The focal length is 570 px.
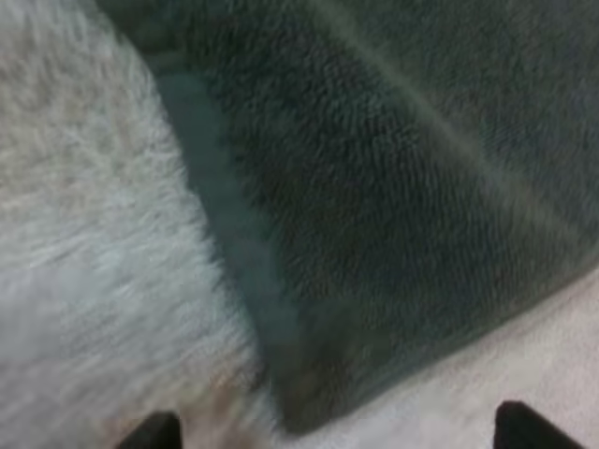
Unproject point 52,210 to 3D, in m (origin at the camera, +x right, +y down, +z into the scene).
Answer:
(-0.050, -0.005, 0.112)

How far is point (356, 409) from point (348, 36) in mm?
99

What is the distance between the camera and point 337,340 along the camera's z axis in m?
0.150

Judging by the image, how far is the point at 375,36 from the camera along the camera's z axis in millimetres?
152

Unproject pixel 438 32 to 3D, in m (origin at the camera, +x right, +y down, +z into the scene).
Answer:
(0.037, -0.058, 0.165)

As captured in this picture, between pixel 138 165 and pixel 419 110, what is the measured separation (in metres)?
0.079

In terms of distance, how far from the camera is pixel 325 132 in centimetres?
14.3

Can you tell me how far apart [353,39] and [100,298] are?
0.289 feet

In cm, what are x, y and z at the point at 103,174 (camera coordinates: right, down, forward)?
(-4.2, -1.2, 11.7)

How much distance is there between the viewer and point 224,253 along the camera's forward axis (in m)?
0.132

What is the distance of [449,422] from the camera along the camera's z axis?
0.177 meters

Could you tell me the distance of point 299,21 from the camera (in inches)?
5.41

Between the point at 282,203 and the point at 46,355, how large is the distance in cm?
6.1

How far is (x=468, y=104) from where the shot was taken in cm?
17.4

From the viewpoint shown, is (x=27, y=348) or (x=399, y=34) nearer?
(x=27, y=348)

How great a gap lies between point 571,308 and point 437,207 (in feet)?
0.271

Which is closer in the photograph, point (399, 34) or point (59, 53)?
point (59, 53)

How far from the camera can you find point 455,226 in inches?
6.61

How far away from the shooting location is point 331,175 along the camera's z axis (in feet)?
0.476
